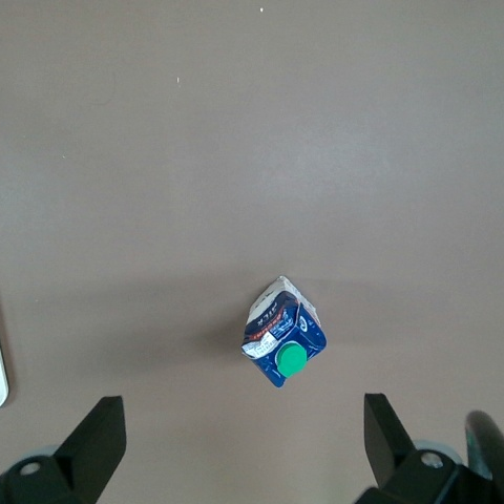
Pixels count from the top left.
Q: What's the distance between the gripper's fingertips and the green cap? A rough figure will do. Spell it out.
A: Twenty-seven centimetres.
